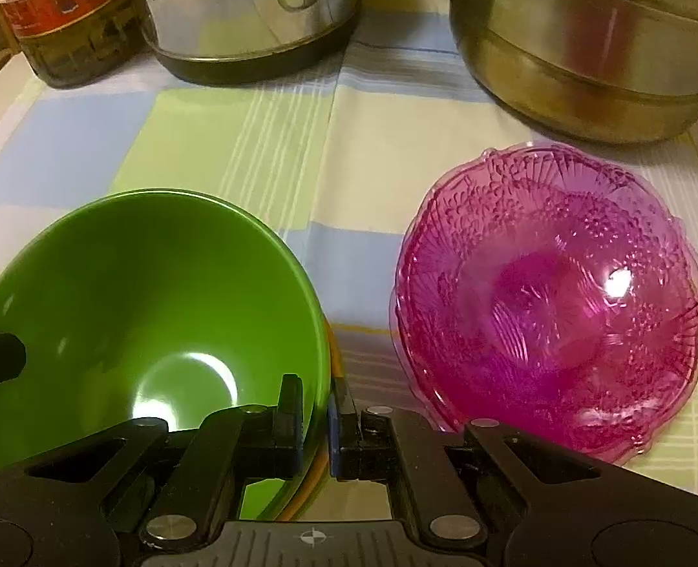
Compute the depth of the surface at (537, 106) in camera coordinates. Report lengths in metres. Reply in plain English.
I'd estimate 0.34 metres.
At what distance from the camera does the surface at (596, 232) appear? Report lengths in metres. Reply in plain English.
About 0.28 metres from the camera.
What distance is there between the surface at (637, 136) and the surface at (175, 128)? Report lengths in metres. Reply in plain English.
They're about 0.39 metres apart.
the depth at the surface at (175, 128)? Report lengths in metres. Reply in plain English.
It's 0.40 metres away.
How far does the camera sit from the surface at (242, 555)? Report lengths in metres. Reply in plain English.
0.05 metres, roughly.
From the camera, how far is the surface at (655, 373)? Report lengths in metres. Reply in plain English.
Approximately 0.23 metres.
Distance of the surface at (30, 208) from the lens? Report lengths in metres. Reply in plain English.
The depth is 0.36 metres.
